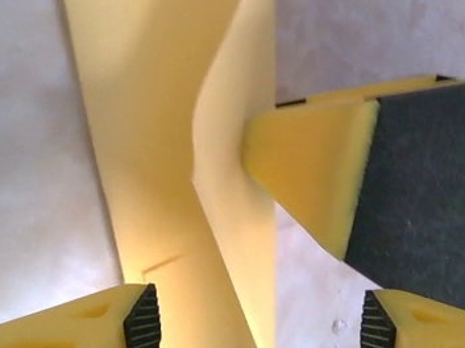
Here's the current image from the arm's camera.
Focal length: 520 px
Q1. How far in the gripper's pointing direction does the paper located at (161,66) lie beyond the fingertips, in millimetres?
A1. 71

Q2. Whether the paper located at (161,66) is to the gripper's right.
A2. no

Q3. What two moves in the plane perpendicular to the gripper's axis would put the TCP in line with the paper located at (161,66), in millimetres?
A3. 29 left, 21 up

